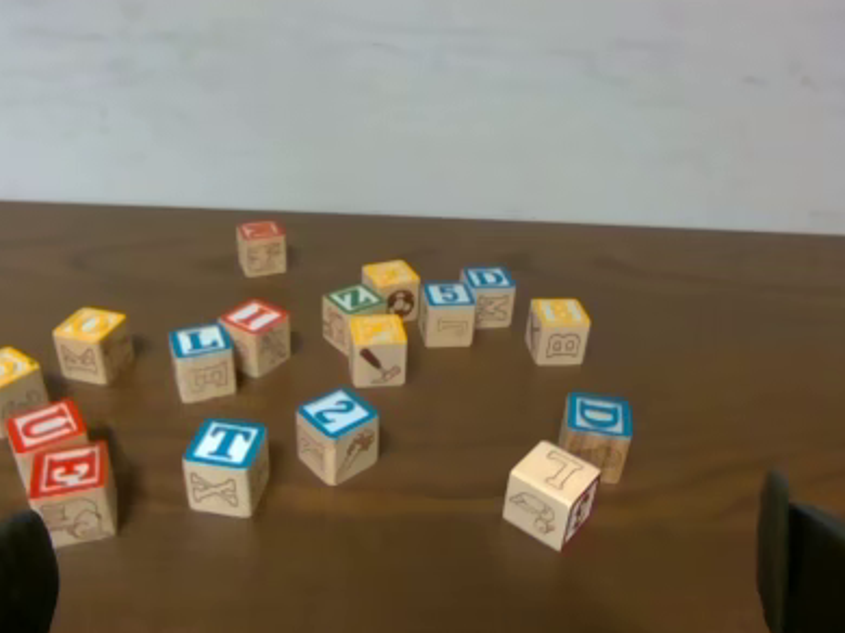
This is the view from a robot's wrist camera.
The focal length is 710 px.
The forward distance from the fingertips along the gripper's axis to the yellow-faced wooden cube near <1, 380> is 22.9 centimetres.
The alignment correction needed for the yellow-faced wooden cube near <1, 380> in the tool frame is 19.9 centimetres left and 9.9 centimetres down.
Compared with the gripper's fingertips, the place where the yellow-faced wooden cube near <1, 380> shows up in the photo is higher.
